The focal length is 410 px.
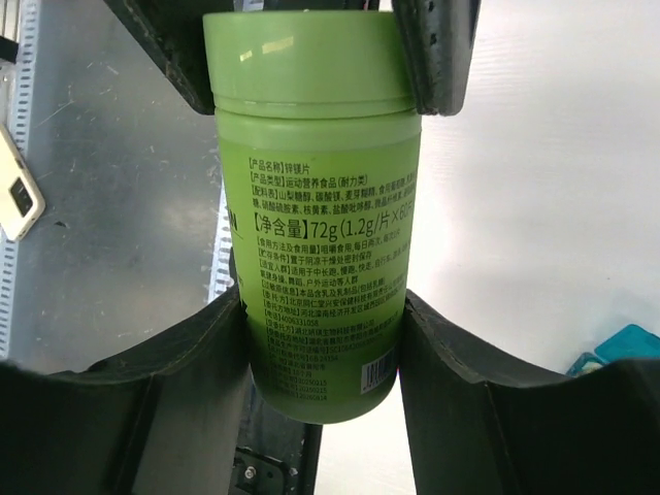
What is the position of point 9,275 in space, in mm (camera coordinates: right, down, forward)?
(-454, 41, 564)

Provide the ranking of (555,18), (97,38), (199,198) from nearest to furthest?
(555,18)
(199,198)
(97,38)

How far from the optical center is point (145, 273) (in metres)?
0.46

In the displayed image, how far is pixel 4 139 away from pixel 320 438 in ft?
1.90

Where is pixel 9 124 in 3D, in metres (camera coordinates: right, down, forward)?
(-0.457, -0.174, 0.567)

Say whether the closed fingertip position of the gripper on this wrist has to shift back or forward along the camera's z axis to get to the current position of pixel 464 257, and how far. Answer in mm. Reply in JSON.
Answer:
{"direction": "forward", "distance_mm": 173}

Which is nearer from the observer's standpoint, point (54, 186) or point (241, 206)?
point (241, 206)

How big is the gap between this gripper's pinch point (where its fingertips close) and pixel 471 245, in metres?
0.21

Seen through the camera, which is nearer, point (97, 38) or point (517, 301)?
point (517, 301)

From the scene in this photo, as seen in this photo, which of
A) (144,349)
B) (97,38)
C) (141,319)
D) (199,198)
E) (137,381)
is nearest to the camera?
(137,381)

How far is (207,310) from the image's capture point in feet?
0.38

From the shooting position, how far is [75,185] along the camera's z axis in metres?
0.51

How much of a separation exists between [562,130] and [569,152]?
0.056 feet

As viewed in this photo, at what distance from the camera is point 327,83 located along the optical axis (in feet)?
0.24

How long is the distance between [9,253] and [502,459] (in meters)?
0.70

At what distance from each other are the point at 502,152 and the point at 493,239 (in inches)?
2.69

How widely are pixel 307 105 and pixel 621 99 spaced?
0.30 metres

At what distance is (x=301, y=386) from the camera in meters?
0.11

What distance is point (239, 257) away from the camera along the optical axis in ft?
0.34

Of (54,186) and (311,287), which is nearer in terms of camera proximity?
(311,287)

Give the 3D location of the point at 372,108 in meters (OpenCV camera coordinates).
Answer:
(0.008, -0.027, 0.077)

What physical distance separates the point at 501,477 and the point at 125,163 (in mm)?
509

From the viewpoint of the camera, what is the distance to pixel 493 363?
79mm

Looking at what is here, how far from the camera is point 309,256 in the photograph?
91mm

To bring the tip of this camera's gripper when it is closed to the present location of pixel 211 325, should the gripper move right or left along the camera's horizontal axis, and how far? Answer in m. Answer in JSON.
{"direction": "left", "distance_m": 0.028}

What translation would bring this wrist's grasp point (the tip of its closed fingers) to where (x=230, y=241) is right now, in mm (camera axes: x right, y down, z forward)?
(-100, -23, 262)

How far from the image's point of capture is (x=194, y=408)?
85 mm
